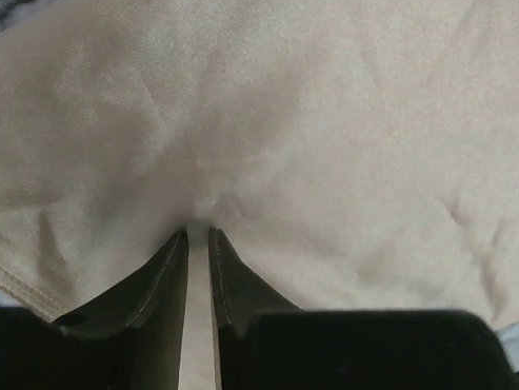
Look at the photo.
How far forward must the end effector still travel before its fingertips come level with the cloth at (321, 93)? roughly 2.3 centimeters
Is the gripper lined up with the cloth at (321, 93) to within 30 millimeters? no
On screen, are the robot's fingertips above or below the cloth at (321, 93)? below
